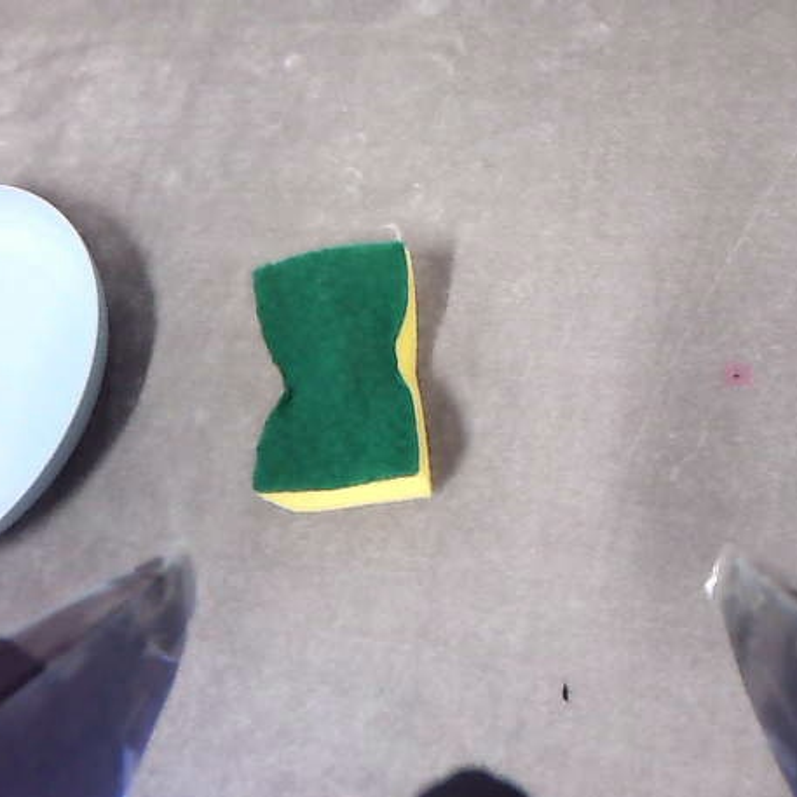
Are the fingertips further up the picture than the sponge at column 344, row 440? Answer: No.
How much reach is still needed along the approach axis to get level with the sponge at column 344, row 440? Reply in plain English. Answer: 6 inches ahead.
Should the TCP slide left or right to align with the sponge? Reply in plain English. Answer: Easy: left.
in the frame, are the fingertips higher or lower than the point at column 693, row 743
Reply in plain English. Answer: In the frame, the fingertips appear higher than the point at column 693, row 743.
